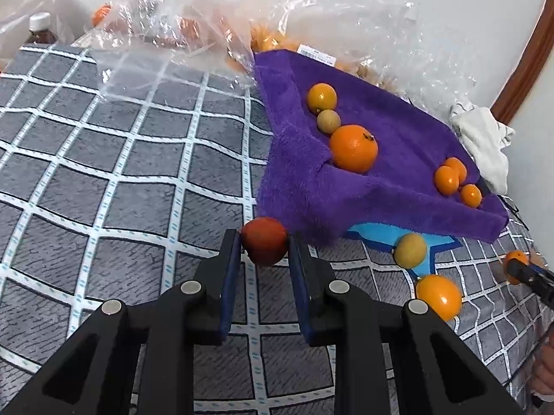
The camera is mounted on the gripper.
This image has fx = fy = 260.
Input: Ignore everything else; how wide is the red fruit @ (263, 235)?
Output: 20 mm
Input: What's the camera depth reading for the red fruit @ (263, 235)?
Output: 113 mm
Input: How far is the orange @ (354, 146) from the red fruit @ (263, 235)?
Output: 120 mm
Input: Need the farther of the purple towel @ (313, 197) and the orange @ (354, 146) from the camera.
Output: the orange
